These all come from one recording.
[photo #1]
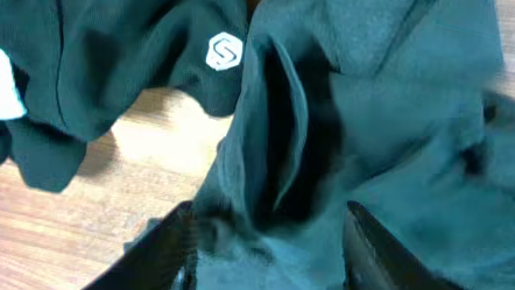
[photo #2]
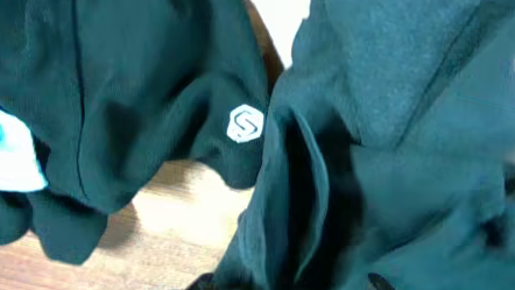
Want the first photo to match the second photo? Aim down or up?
up

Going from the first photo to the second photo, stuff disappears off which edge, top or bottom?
bottom

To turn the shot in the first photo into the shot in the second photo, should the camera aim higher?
yes

